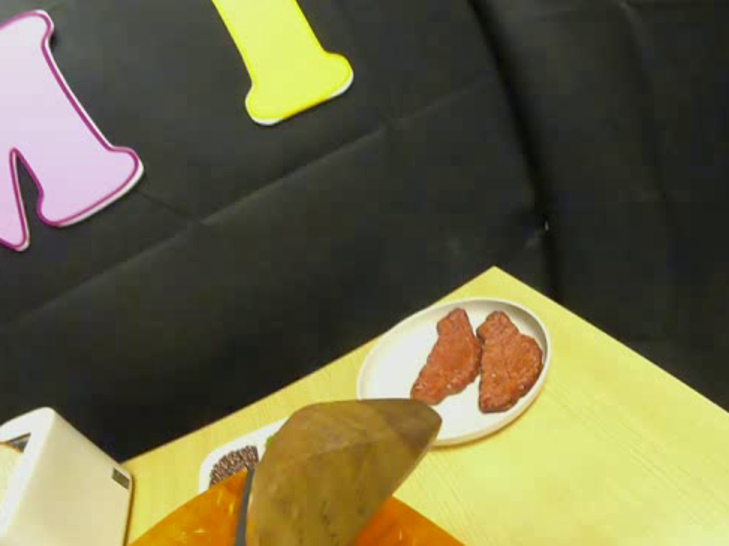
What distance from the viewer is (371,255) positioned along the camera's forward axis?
743 mm

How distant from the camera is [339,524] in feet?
0.289

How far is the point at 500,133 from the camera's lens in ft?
2.626

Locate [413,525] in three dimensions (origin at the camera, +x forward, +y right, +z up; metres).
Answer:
(0.105, 0.015, -0.072)

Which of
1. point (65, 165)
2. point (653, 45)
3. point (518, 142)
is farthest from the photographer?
point (518, 142)

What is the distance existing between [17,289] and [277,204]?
386 millimetres

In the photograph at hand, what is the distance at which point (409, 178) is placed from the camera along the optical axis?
73.7cm

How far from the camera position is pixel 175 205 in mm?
586

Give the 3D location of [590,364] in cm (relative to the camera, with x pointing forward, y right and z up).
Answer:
(42.5, 22.3, -10.0)

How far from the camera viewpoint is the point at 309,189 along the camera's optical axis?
2.187 ft

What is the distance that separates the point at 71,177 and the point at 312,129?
33.6 centimetres

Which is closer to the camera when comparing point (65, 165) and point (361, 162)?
point (65, 165)

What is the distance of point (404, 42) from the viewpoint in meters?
0.672

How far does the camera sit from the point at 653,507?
0.887 ft

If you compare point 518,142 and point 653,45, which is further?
point 518,142

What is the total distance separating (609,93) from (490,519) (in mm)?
721

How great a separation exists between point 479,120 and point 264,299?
1.618ft

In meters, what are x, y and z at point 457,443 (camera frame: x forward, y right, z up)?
(0.412, 0.090, -0.176)

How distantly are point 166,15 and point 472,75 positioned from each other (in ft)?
1.639

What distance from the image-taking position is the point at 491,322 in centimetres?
50.6

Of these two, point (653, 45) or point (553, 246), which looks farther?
point (553, 246)

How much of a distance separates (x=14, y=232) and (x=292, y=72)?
452 millimetres

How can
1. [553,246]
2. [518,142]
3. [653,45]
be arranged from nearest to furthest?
1. [653,45]
2. [518,142]
3. [553,246]
